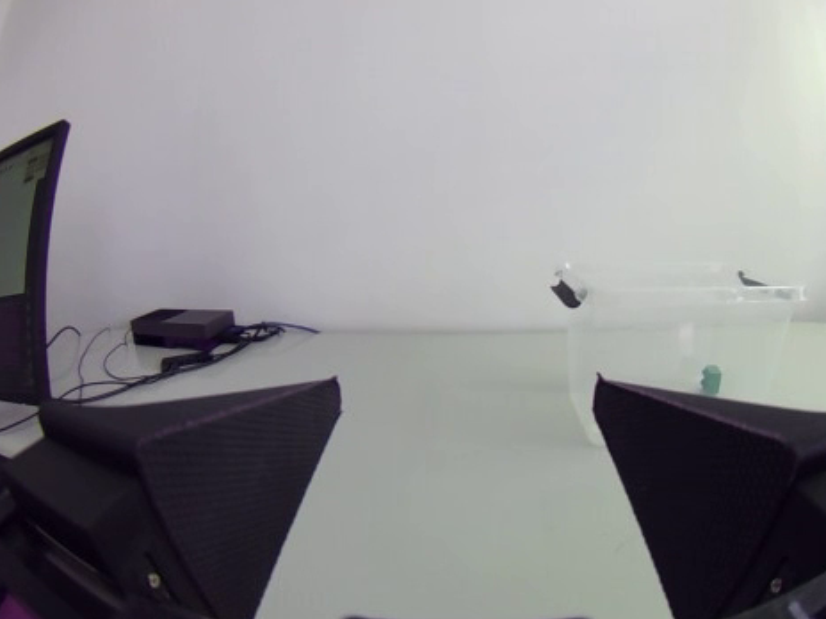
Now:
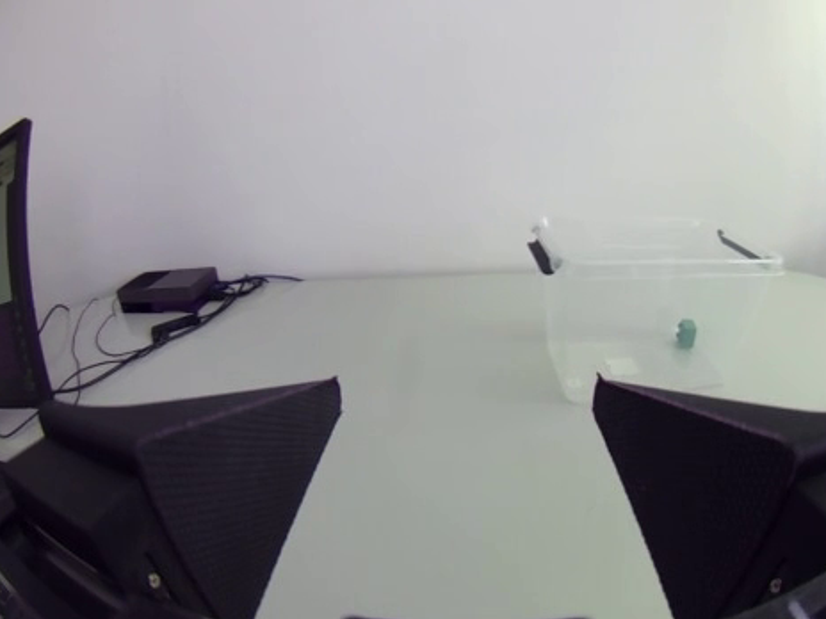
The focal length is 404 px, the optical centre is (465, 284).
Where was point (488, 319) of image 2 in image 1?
[508, 371]
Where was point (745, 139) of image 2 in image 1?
[759, 191]
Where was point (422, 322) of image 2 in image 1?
[440, 373]
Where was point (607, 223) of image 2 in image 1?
[628, 268]
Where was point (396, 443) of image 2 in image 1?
[407, 482]
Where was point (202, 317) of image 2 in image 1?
[214, 355]
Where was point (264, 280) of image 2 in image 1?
[281, 328]
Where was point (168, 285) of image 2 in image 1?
[183, 321]
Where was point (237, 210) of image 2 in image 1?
[259, 256]
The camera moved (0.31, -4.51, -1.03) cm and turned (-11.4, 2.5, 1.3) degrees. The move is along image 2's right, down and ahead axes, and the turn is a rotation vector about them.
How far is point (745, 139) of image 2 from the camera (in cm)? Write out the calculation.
Match in image 1: (759, 191)
Lens distortion: too large to triangulate
Depth ≈ 73.0 cm
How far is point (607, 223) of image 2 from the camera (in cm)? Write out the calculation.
Match in image 1: (628, 268)
Lens distortion: too large to triangulate
Depth ≈ 51.5 cm
